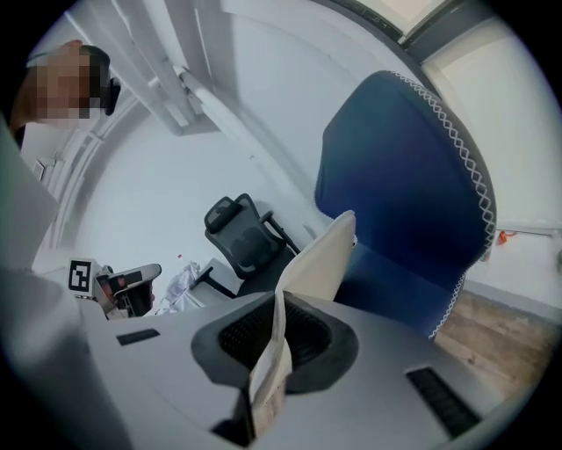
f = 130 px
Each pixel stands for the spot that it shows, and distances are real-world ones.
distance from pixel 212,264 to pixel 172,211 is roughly 24.3in
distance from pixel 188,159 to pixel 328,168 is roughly 50.6in
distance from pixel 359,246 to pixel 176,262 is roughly 56.7in
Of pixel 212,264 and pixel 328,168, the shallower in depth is pixel 328,168.
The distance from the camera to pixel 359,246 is 16.7in.
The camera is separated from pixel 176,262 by 41.4in.
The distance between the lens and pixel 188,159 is 39.9in.
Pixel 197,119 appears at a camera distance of 38.7in.
